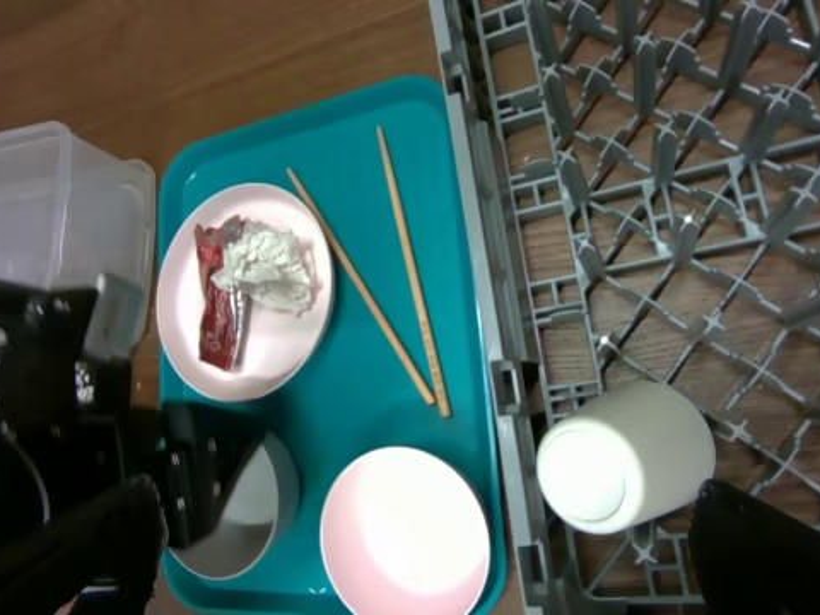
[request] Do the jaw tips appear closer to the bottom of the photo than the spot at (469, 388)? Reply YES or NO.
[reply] YES.
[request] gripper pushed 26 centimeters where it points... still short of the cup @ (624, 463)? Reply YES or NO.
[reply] NO
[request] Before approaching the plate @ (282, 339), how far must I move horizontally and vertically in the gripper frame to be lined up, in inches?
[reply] You'd move 4.8 inches left and 5.8 inches down.
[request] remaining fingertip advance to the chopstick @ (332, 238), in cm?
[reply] 36.9 centimeters forward.
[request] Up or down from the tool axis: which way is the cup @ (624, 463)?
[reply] Move the gripper down.
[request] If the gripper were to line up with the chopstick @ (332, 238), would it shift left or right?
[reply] Left for the chopstick @ (332, 238).
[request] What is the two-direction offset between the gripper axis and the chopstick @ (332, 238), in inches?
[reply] Shift 3.1 inches left and 2.7 inches down.
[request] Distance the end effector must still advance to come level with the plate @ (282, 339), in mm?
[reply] Estimated 338 millimeters.
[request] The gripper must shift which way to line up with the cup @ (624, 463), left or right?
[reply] It's right for the cup @ (624, 463).
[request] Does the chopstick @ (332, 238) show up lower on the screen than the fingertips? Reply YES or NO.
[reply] NO.
